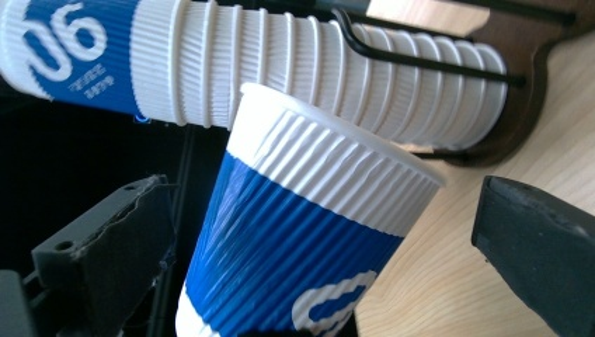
**Question:** is point x=45, y=146 further away than 90 inches from cam
**Answer:** nope

**Question:** is point x=484, y=298 further away than 13 inches from cam
**Answer:** nope

**Question:** is point x=385, y=239 further away than 2 inches from cam
**Answer:** yep

**Question:** is point x=146, y=117 further away than 4.3 inches from cam
**Answer:** yep

**Question:** is point x=51, y=136 further away than 18 inches from cam
**Answer:** yep

**Question:** is point x=155, y=114 further away than 20 inches from cam
**Answer:** nope

**Question:** Determine whether point x=100, y=45 is located at a distance greater than 2.7 inches from the camera.
**Answer:** yep

**Question:** Give me the direct distance from point x=51, y=136 to point x=146, y=117. I need it in inches.
**Answer:** about 49.9 inches

